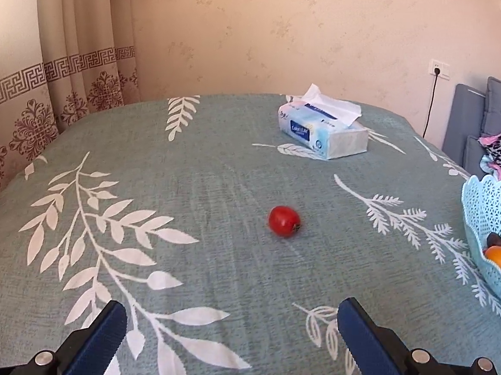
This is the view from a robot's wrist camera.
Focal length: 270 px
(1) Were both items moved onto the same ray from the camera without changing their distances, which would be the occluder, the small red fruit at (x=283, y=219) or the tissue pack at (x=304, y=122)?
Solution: the small red fruit
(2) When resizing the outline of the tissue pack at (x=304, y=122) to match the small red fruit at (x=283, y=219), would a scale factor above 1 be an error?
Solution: yes
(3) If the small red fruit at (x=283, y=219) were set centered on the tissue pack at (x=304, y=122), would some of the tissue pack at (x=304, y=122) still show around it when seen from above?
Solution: yes
